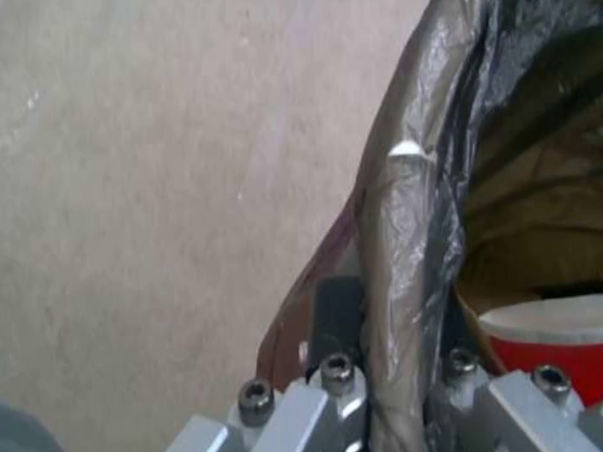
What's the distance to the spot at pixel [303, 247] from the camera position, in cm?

Depth: 60.8 centimetres.

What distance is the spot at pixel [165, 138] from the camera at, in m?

Its depth is about 0.701 metres.

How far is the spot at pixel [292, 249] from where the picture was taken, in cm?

60.8 centimetres.

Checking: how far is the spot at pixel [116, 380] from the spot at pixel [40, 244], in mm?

approx 195 millimetres

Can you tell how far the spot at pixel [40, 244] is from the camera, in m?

Maybe 0.596 metres.

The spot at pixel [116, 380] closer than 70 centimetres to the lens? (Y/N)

Y.

